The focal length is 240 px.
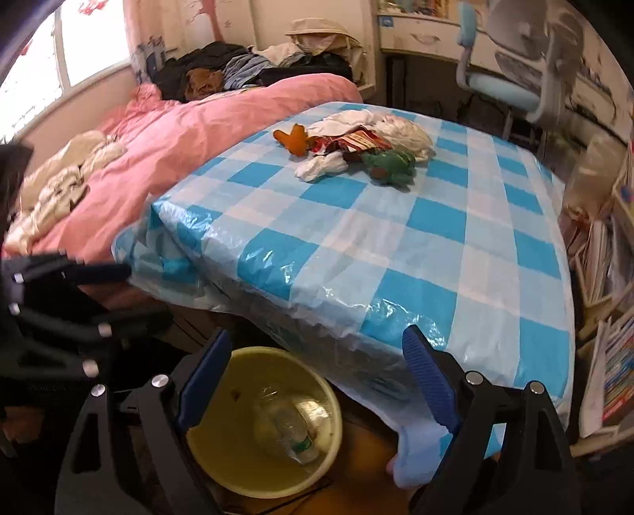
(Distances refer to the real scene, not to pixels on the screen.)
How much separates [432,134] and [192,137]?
433 millimetres

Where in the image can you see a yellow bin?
(222, 468)

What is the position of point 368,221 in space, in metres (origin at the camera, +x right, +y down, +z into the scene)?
(0.046, -0.041, 0.215)

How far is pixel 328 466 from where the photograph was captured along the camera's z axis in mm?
220

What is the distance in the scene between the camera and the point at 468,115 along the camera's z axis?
1026 millimetres

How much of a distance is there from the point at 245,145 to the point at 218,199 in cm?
16.4

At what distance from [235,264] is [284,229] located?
0.053 m

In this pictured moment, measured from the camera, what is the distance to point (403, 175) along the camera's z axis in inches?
9.46

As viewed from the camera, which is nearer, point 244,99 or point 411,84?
point 244,99

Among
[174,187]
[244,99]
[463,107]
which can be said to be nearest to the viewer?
[174,187]

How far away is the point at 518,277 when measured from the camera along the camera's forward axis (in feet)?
0.508

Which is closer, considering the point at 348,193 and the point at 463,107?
the point at 348,193

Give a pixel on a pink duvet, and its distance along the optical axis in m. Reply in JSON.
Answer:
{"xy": [190, 135], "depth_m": 0.353}

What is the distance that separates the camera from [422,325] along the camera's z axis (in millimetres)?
143

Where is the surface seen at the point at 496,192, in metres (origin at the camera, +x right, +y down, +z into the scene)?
(0.226, -0.093, 0.236)

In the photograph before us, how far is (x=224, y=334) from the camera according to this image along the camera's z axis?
0.102 metres

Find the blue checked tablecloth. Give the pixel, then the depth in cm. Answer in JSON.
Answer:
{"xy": [396, 246], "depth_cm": 19.2}

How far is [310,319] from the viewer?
6.86 inches

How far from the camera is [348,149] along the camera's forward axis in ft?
0.838

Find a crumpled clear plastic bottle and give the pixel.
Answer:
[291, 430]
